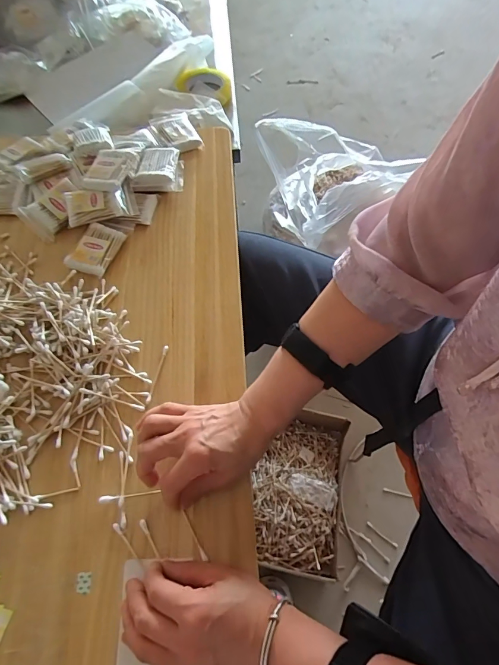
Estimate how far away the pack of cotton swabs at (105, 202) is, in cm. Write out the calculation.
Opposite edges: (66, 210), (135, 199)
Physical span: about 10.0 cm
Apparent span = sqrt((135 - 66)^2 + (210 - 199)^2) = 70 px
Focal length: about 390 px
Distance = focal length * physical span / apparent span = 390 * 10.0 / 70 = 55.7 cm
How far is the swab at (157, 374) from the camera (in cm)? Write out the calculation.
Opposite edges: (167, 345), (148, 404)
Physical span: about 7.3 cm
Apparent span = sqrt((167 - 148)^2 + (404 - 345)^2) = 62 px
Distance = focal length * physical span / apparent span = 390 * 7.3 / 62 = 45.9 cm
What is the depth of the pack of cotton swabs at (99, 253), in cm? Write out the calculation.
Opposite edges: (109, 226), (80, 272)
Physical span: about 7.5 cm
Apparent span = sqrt((109 - 80)^2 + (272 - 226)^2) = 54 px
Distance = focal length * physical span / apparent span = 390 * 7.5 / 54 = 54.2 cm
